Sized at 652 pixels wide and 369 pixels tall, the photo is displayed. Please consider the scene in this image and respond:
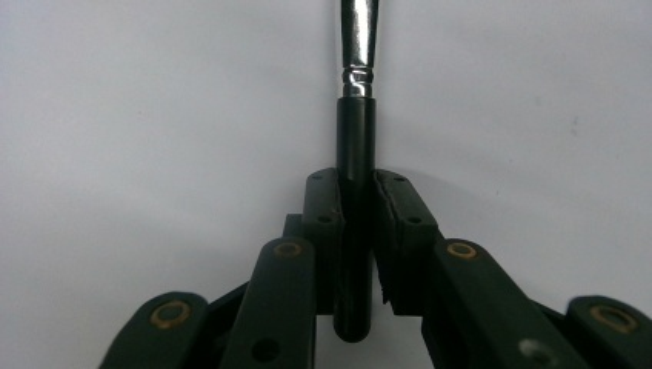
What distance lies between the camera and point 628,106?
111mm

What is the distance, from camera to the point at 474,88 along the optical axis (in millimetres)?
111

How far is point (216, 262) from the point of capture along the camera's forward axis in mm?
114

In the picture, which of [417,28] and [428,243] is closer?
[428,243]

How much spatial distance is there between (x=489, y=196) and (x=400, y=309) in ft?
0.193

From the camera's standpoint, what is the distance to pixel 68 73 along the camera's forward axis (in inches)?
4.39

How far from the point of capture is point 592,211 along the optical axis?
11.2 cm

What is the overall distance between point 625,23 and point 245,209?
141 millimetres

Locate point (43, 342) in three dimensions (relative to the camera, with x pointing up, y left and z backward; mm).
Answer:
(-55, 97, -115)

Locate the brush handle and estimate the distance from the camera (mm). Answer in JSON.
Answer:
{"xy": [354, 145], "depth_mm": 93}

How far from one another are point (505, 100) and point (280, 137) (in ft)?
0.250

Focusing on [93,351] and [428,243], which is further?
[93,351]

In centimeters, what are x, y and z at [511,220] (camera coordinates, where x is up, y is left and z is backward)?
(-1.2, -6.3, -11.2)

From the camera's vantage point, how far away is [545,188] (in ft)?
0.367

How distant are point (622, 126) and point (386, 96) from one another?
80mm

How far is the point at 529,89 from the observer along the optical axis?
0.364 ft

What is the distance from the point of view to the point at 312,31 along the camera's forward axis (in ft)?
0.364
